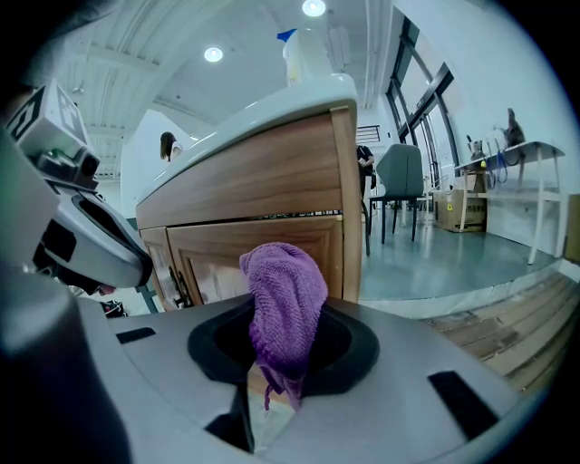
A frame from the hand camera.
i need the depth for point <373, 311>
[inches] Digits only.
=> 2.6
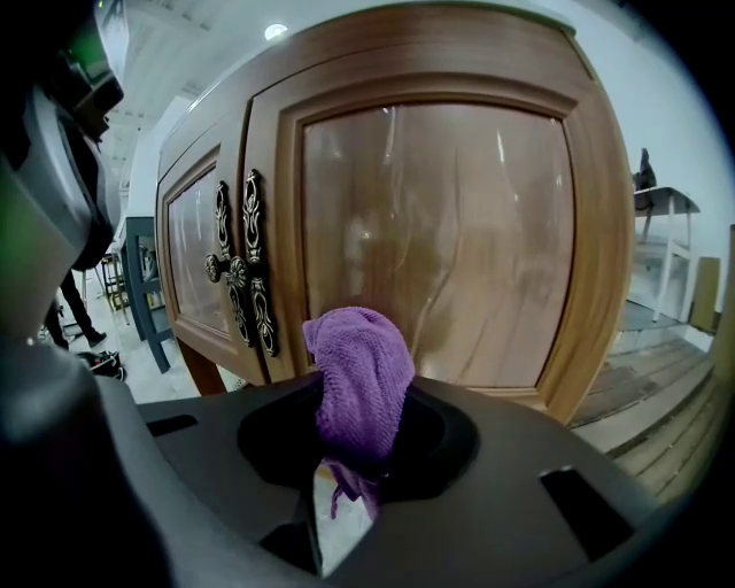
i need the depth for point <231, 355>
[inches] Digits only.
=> 6.2
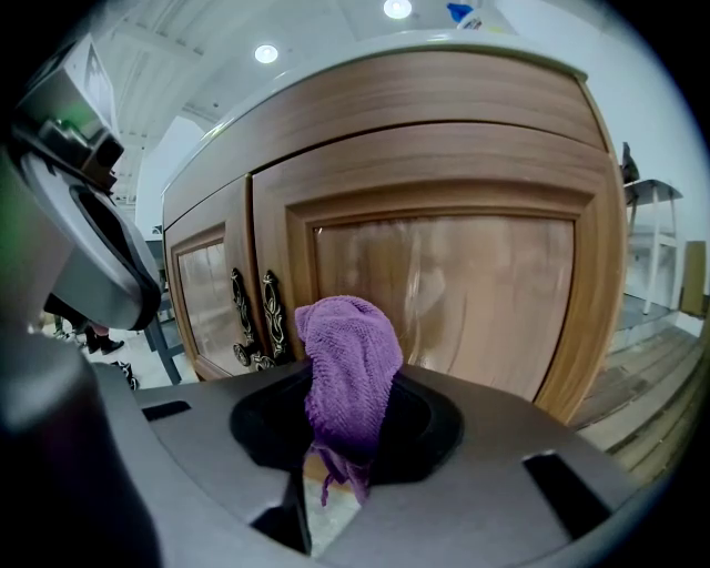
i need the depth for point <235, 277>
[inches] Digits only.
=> 5.0
